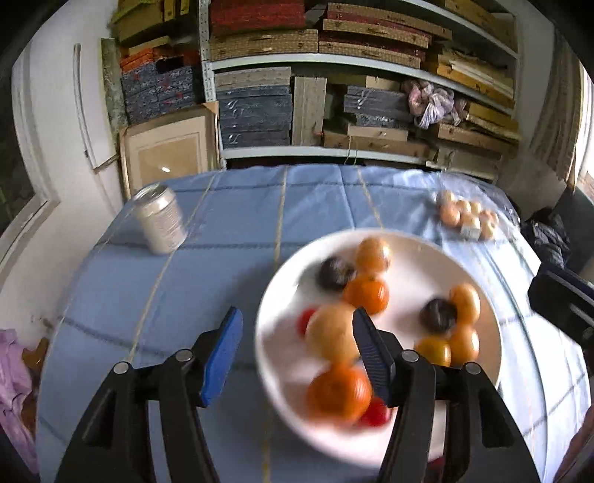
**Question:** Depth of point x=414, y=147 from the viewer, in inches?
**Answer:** 42in.

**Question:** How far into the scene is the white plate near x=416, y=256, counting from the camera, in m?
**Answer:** 0.26m.

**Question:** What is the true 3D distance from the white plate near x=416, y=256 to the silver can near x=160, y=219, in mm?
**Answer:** 333mm.

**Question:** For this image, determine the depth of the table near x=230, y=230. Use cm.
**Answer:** 33cm.

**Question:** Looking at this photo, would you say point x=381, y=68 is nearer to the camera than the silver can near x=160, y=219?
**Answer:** No.

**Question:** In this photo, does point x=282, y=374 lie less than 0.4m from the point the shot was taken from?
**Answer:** Yes.

